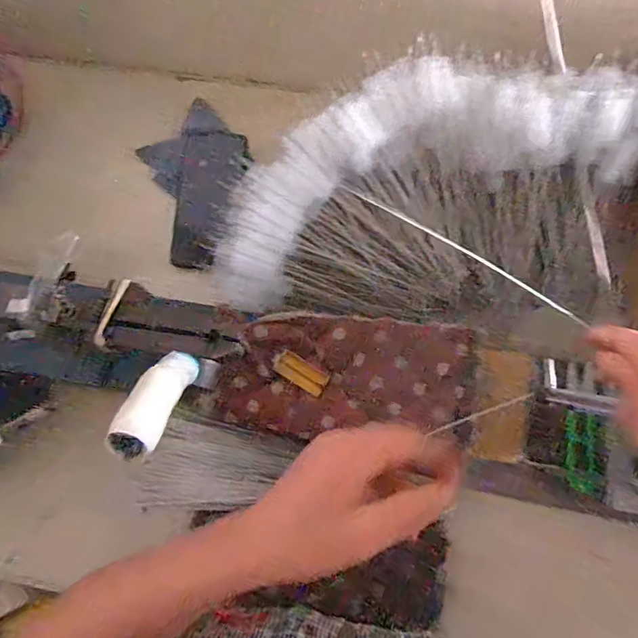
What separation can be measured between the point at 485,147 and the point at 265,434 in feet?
1.101

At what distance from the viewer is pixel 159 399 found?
0.904ft

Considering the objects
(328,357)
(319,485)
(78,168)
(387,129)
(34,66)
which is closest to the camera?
(319,485)

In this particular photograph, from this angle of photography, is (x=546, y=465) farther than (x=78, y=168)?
No

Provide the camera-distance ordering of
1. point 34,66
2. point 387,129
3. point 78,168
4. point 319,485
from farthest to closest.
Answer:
point 78,168, point 34,66, point 387,129, point 319,485

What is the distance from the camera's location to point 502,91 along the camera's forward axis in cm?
40.3

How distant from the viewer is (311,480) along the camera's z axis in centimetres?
27.2

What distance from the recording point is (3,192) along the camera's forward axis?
0.630 meters

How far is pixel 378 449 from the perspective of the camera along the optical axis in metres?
0.271

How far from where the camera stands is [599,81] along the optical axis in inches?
16.95

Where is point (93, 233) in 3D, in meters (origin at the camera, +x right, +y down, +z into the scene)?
(-0.334, -0.127, 0.698)

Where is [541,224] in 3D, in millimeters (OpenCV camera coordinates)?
(220, -93, 465)

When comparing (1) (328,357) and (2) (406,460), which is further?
(1) (328,357)

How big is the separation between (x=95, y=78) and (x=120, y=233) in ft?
0.695

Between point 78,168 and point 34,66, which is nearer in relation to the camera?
point 34,66

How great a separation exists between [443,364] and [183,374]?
9.59 inches

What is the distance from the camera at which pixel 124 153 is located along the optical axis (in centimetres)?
70.0

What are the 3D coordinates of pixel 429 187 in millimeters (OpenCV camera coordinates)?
(103, -123, 442)

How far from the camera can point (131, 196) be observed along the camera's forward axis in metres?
0.720

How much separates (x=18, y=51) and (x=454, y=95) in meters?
0.550

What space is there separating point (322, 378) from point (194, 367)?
15.0 cm

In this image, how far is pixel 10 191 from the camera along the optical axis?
0.635 m

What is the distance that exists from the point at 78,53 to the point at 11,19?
0.256 ft
